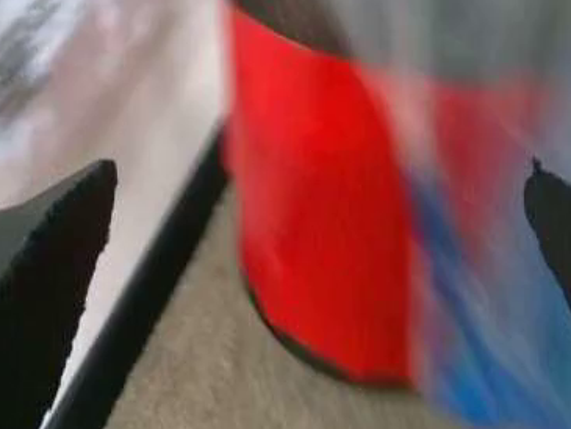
### Where along the depth axis is the surface at 243,407, counting from the camera?
approx. 43.8 cm

### what is distance of the surface at 8,257 to the camera
approx. 8.4 cm

### depth of the surface at 258,421
approx. 42.7 cm

### So how far away from us is the surface at 143,271 in this picture?
approx. 49.5 cm

### Determine whether the surface at 154,423 is positioned farther from the camera than the surface at 64,337. Yes or no?
yes

